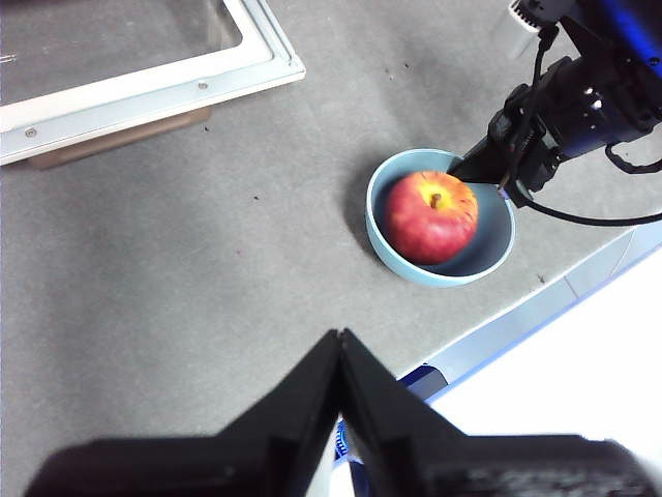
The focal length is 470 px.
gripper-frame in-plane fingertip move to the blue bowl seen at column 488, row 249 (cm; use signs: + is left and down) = -12.0, 6.2
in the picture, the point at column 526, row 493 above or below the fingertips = below
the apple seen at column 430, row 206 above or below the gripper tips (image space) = above
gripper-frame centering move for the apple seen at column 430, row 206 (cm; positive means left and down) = -6.9, 2.4
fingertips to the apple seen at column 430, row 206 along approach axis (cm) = 24.2
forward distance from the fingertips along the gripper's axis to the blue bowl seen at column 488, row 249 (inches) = 9.9
